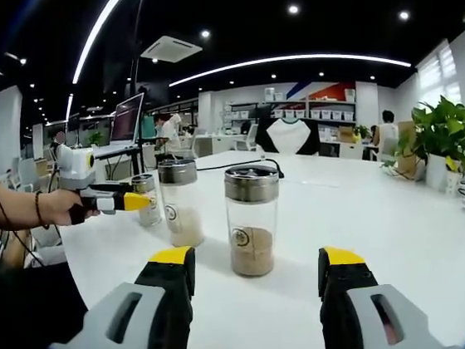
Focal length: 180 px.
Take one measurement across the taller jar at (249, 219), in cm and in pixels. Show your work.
Actual size ≈ 5.0 cm
Opposite edges: (227, 219), (276, 219)
Apparent size = 276 - 227 = 49 px
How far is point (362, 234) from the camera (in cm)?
24.3
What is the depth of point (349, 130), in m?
2.465
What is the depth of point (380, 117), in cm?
398.4
